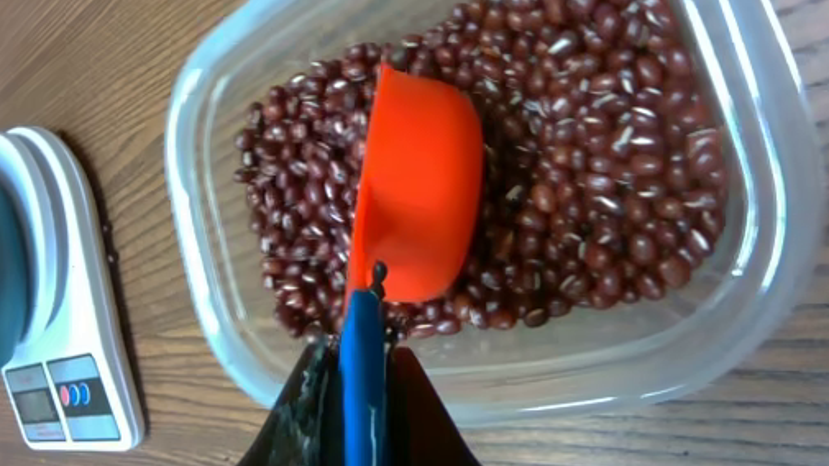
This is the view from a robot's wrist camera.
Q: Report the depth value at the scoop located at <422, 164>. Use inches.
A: 5.0 inches or so.
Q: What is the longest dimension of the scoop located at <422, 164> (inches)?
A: I'd guess 2.2 inches.
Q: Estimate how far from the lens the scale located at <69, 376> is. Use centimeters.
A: It's roughly 33.6 centimeters from the lens.
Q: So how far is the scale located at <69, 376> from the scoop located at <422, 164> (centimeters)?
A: Roughly 32.2 centimeters.
